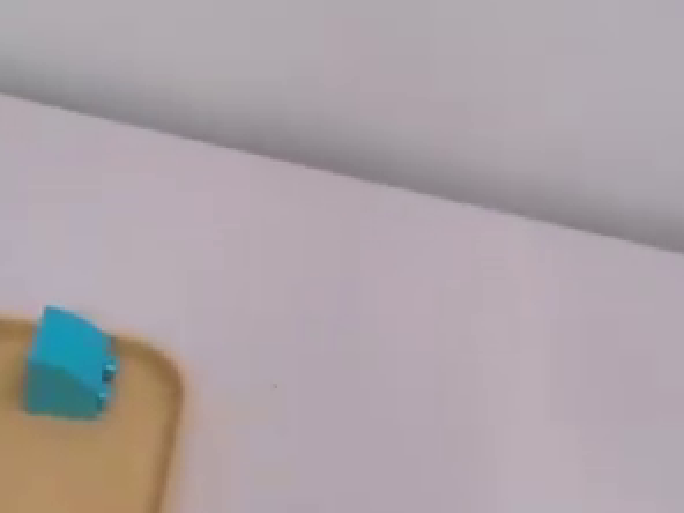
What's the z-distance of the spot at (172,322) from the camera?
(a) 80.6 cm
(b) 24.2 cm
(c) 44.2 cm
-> (c) 44.2 cm
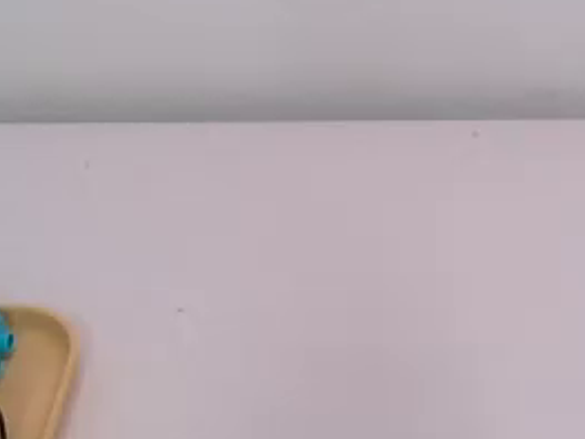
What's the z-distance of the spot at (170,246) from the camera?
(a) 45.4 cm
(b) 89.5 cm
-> (a) 45.4 cm
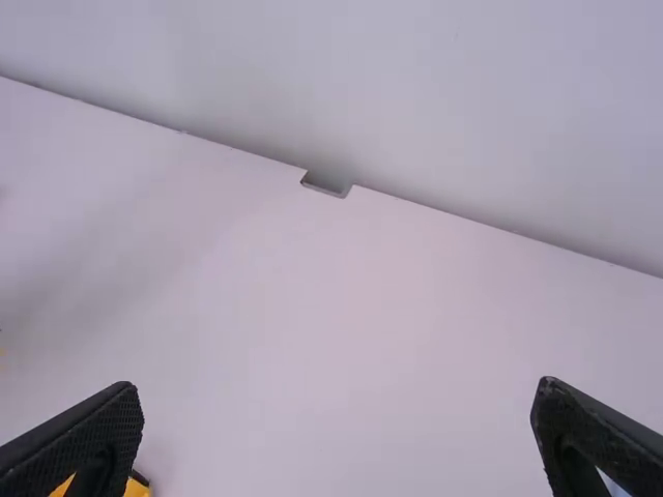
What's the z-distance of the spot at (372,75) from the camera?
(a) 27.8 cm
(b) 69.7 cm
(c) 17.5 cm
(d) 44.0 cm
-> (d) 44.0 cm
